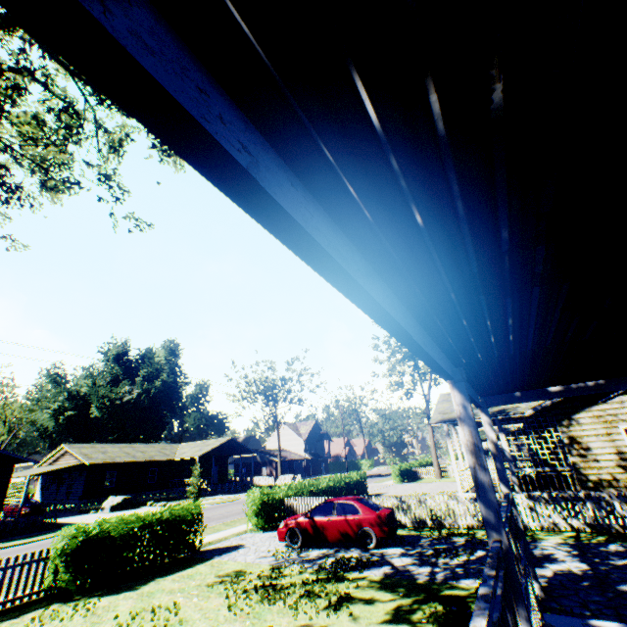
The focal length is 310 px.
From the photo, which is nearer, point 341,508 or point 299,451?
point 341,508

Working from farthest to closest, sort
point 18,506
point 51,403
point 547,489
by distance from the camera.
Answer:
point 51,403 > point 18,506 > point 547,489

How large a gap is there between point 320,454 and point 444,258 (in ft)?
245

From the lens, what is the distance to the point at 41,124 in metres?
12.5

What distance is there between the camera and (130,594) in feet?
30.2

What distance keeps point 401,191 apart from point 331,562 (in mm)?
12493

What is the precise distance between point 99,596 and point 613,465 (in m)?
19.5

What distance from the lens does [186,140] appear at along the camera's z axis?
1.05 metres

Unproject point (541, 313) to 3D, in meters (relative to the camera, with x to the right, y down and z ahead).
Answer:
(2.55, 0.01, 3.52)

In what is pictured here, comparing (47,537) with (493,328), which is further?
(47,537)

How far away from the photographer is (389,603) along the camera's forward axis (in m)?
7.37

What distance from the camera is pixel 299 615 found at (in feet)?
23.5

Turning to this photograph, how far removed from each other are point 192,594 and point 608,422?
17313 millimetres

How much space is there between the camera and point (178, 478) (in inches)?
1610

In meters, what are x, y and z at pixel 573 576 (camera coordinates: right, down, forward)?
(6.67, 6.75, 8.04)

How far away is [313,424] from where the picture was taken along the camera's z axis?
71688 millimetres

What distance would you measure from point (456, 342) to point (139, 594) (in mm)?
11585

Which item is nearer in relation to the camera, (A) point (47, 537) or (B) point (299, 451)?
(A) point (47, 537)

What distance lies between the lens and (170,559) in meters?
12.4

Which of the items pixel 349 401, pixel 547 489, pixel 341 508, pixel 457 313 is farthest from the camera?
pixel 349 401

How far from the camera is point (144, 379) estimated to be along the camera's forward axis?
59.7 m

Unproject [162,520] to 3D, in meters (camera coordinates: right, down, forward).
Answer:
(-5.79, 7.92, 11.98)

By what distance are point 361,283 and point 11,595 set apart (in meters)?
15.0
